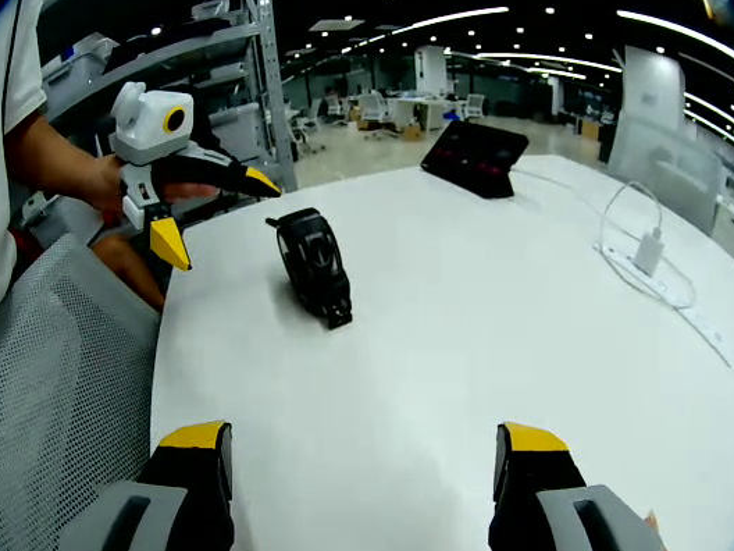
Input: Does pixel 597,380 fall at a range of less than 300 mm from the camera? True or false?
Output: True
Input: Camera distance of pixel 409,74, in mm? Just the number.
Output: 4937
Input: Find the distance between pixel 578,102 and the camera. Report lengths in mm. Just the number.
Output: 3783
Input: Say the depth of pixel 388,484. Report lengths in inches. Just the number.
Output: 5.8
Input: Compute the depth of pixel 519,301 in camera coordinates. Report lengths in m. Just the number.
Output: 0.269
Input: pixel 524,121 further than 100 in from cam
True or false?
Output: True
